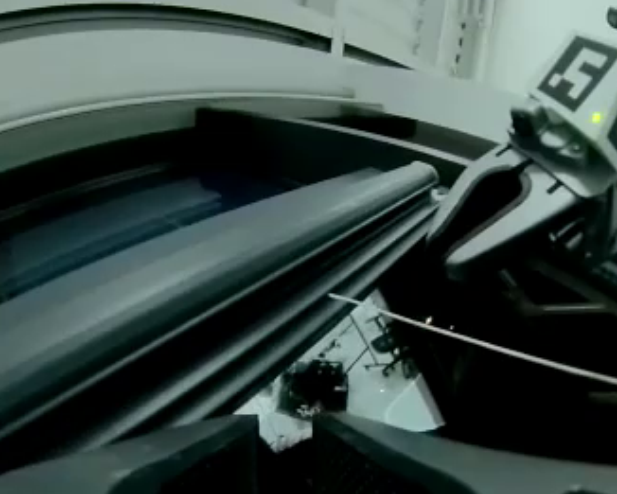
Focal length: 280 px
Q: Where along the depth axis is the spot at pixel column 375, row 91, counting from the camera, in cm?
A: 124.2 centimeters, roughly.
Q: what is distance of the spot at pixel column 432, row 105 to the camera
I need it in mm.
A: 1122 millimeters from the camera.
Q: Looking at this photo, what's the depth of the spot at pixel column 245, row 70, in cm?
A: 86.1 centimeters.
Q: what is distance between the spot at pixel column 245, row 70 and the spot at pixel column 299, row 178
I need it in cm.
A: Looks like 52.3 centimeters.
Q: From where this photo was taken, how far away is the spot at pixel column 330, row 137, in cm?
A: I'd say 56.1 centimeters.
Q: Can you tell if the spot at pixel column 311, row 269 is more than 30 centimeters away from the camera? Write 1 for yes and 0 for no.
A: 0
